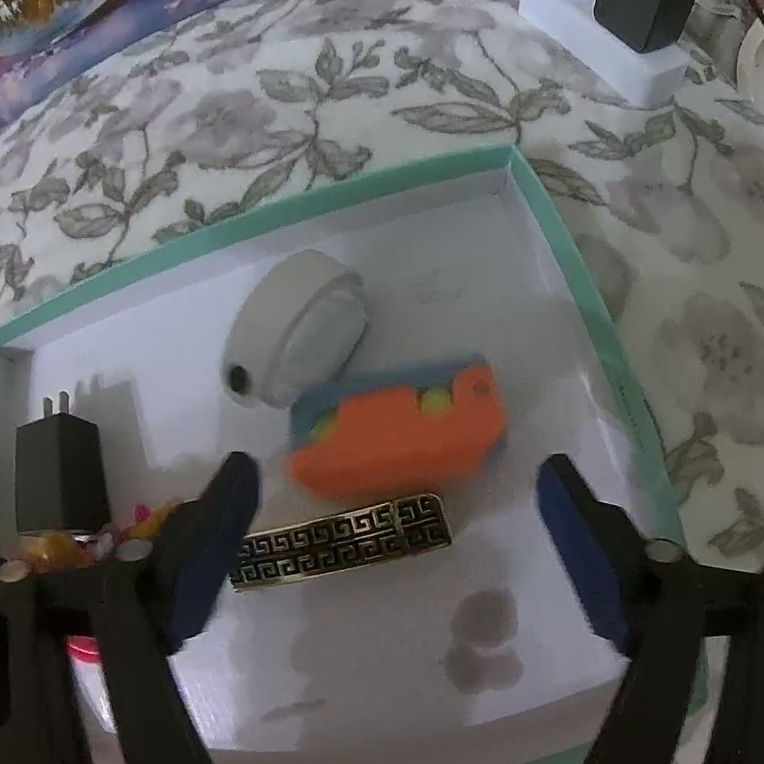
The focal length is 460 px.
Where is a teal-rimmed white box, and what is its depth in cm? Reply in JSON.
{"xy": [572, 250], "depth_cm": 15.3}
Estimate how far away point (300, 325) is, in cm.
13.8
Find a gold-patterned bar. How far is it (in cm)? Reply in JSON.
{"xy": [342, 540], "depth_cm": 13.8}
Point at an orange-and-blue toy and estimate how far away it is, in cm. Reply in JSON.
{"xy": [397, 432], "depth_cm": 14.4}
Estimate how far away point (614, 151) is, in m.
0.201
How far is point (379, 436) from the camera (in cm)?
14.5
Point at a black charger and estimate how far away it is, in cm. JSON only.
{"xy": [59, 473], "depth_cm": 14.2}
